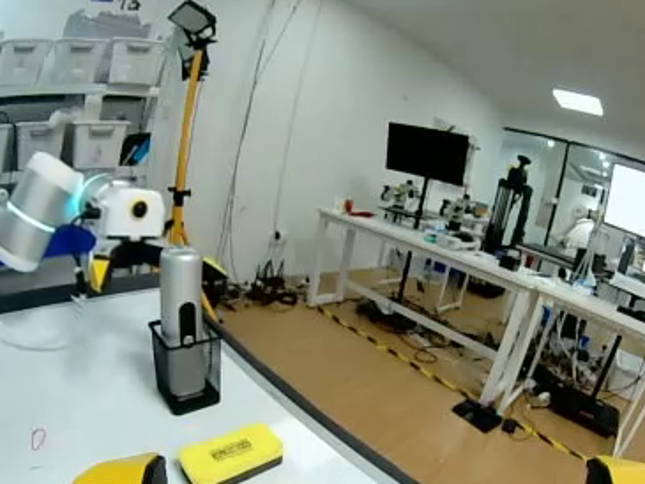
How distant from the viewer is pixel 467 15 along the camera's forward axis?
269.9 cm

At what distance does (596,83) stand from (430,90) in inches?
75.17

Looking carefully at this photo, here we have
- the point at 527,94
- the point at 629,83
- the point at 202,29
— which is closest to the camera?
the point at 202,29

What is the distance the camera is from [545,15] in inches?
86.00

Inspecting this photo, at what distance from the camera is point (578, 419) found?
62.07 inches

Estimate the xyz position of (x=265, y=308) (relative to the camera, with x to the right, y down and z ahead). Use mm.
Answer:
(-419, 474, 2680)

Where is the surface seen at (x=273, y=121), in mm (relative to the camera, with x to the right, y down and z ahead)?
(-408, -964, 2845)

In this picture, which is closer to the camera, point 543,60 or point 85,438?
point 85,438

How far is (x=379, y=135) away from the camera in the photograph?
11.909 feet

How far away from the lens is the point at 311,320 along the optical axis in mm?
2571

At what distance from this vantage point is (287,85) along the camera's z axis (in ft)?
9.310

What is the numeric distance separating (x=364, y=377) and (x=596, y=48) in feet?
10.779

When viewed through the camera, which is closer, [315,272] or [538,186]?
[315,272]

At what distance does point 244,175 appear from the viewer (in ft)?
9.207

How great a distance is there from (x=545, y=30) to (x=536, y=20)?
0.182m

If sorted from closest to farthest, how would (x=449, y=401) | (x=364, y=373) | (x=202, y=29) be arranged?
1. (x=202, y=29)
2. (x=449, y=401)
3. (x=364, y=373)

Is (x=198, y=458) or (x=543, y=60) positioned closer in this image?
(x=198, y=458)

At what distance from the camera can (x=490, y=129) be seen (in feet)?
16.617

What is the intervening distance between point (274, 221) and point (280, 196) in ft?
0.685

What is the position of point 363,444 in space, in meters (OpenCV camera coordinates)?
(0.044, 0.243, 0.401)

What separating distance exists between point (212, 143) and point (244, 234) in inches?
29.99

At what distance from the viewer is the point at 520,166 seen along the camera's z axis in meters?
3.841

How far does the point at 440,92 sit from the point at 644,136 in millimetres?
2957
